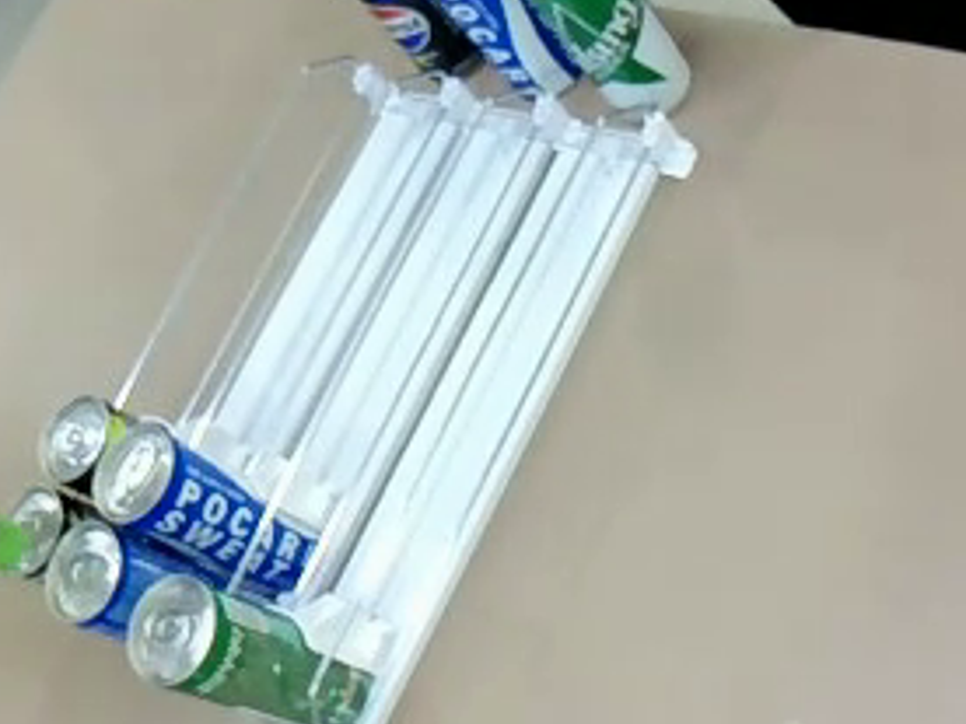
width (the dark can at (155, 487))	1.9 inches.
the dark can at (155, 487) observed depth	23.7 inches.
